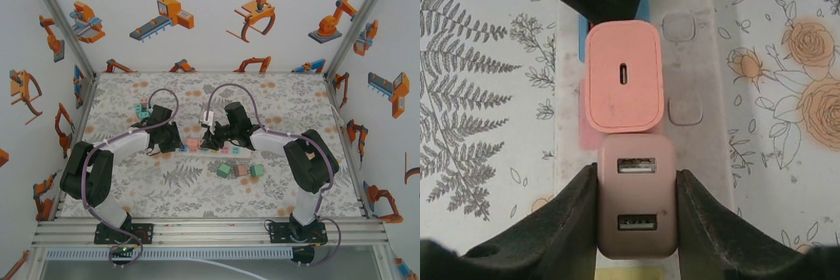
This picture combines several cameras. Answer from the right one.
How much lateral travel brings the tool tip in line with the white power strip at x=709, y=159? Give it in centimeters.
Right 3.2 cm.
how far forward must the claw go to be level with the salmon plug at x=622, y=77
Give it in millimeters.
26 mm.
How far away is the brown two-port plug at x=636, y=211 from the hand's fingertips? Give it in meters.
0.021 m.
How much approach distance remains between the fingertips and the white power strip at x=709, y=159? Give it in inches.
1.1 in.
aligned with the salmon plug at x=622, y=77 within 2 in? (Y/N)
Y.
